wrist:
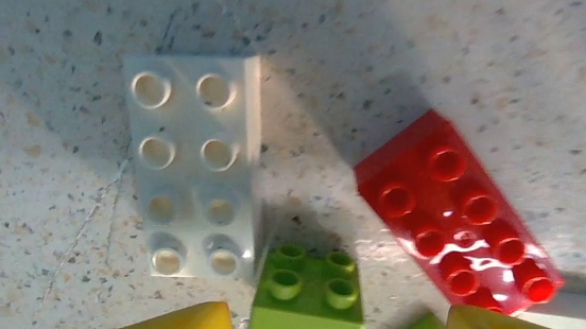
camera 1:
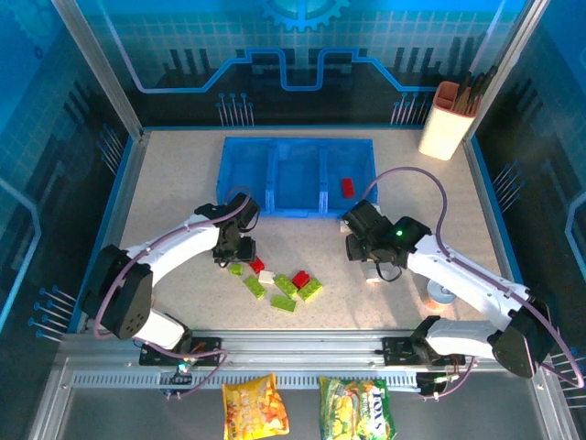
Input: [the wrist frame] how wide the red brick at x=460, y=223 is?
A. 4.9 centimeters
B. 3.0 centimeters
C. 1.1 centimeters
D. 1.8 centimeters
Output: B.
